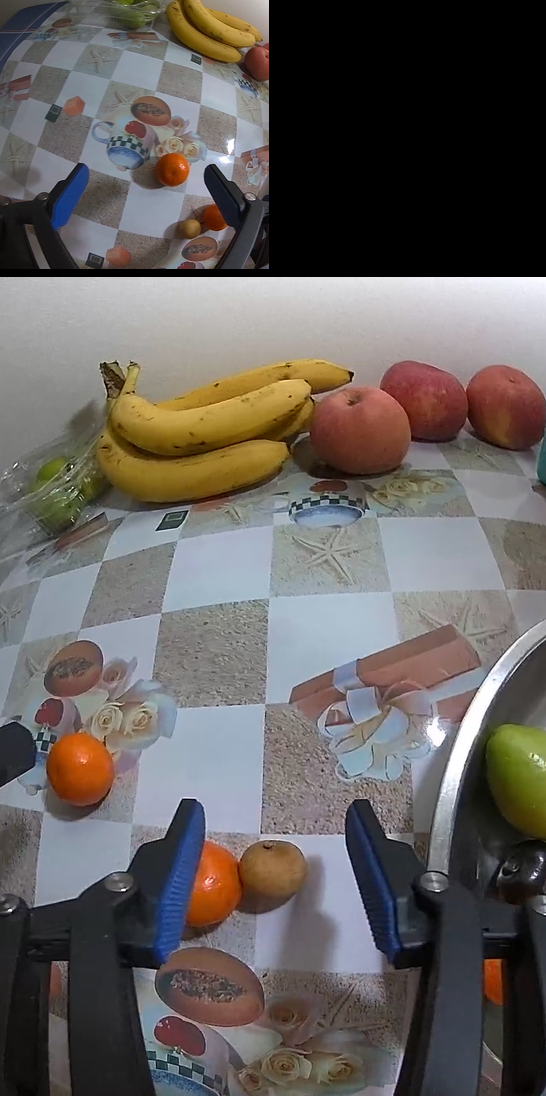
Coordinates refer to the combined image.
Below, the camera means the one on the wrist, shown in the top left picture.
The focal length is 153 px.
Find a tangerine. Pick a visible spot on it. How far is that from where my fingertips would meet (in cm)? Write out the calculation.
Where the fingertips would meet: pixel (145, 160), depth ≈ 13.1 cm
Tangerine: pixel (172, 169), depth ≈ 14.8 cm
Forward = object depth - fingertip depth = 14.8 - 13.1 = 1.7 cm
Right of the fingertips ≈ 2.7 cm
Down from the fingertips ≈ 1.4 cm
Straight-line distance = √(forward² + right² + down²) = √(1.7² + 2.7² + 1.4²) = 3.5 cm
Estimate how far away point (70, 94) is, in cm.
19.7
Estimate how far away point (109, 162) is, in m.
0.173
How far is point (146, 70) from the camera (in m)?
0.223
